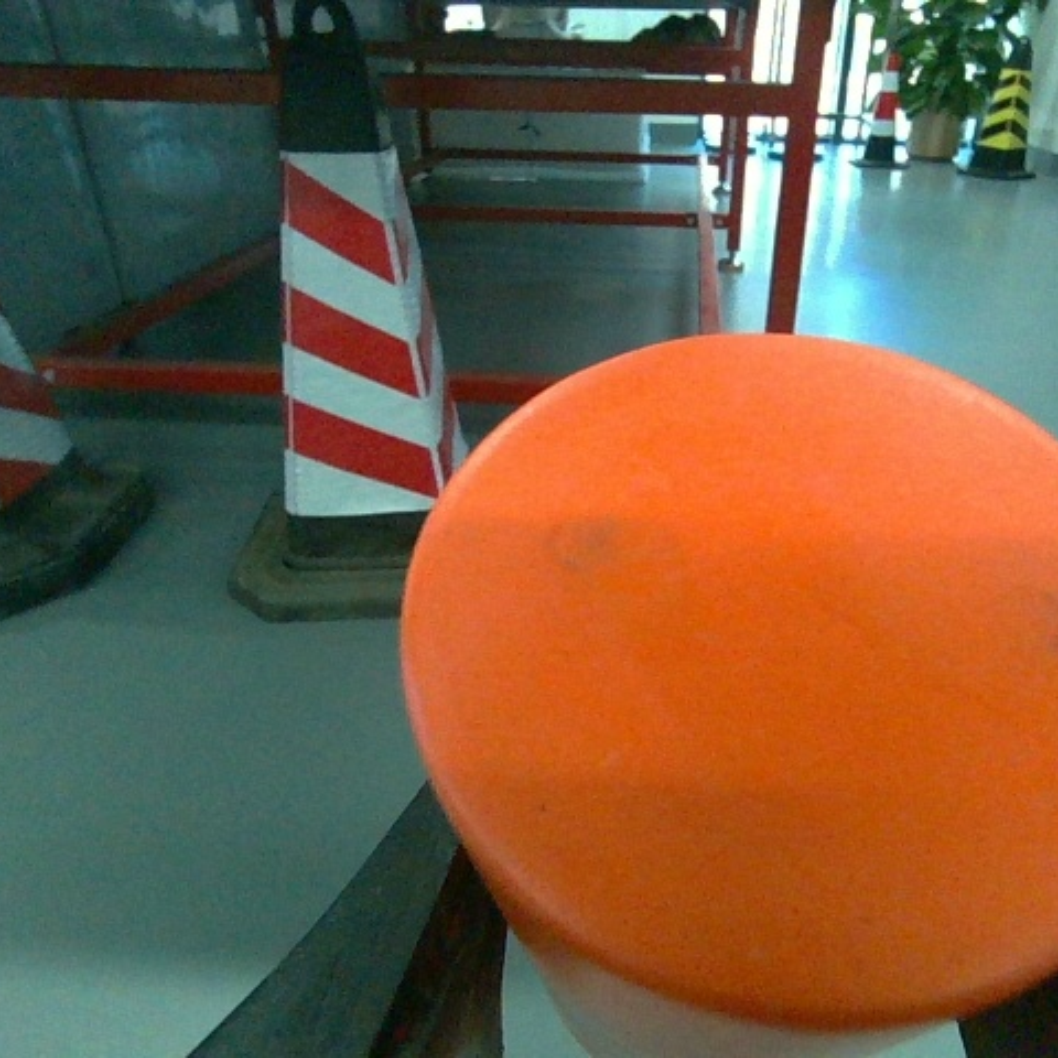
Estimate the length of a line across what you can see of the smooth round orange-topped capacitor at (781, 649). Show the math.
Physical size ≈ 5.6 cm
Endpoints: (633, 352), (965, 1016)
Size in the image = sqrt((965 - 633)^2 + (1016 - 352)^2) = 742 px
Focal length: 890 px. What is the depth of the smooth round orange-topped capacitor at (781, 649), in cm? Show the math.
Distance = focal length * physical size / size in the image = 890 * 5.6 / 742 = 6.7 cm
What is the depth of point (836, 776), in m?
0.07
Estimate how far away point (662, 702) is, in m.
0.07
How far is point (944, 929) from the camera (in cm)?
6.4
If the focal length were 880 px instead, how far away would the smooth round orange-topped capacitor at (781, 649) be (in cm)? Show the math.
Distance = focal length * physical size / size in the image = 880 * 5.6 / 742 = 6.6 cm
